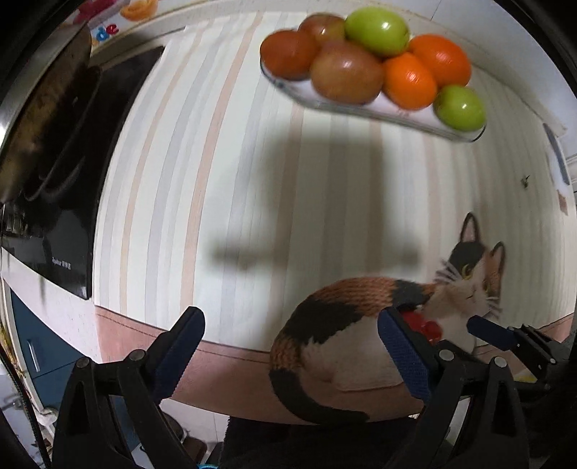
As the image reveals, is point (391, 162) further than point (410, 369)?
Yes

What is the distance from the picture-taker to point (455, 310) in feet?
0.566

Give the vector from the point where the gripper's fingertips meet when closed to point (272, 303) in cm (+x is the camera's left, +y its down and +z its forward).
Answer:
(1.4, 1.5, 5.0)

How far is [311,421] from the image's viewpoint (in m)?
0.170

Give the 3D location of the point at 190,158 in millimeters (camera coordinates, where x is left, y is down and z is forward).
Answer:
(98, -86, 192)

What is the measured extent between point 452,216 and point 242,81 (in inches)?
10.60

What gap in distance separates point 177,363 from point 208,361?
0.128 m

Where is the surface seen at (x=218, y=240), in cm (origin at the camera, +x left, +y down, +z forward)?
(6.2, -0.4, 18.5)

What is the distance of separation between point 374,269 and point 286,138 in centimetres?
14.3

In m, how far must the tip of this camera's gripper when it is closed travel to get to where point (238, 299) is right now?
0.068

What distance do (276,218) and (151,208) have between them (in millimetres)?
129

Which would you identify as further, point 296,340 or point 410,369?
point 296,340

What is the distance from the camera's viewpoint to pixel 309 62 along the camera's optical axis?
144mm

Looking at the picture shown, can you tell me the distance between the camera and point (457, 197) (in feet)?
0.595

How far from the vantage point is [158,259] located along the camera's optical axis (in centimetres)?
18.6

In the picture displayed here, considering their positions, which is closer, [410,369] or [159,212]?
[410,369]

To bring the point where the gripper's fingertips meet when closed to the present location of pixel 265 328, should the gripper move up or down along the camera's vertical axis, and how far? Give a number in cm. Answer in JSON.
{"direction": "down", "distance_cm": 3.7}

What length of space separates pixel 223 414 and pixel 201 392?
0.035 metres

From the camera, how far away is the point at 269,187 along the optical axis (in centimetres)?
18.7

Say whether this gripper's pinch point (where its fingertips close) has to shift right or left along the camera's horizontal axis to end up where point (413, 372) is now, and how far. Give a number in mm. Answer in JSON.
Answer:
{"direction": "right", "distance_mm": 47}

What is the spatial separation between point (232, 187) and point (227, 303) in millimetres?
102

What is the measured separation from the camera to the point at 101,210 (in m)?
0.192

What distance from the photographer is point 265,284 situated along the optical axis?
0.182 m

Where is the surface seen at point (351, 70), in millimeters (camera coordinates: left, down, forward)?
(-50, -142, 133)

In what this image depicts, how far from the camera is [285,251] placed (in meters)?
0.183
